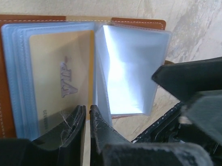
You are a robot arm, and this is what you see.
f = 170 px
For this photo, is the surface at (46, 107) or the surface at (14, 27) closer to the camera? the surface at (14, 27)
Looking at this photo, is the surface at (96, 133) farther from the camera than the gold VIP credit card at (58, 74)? no
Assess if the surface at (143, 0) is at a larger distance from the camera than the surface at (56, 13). yes
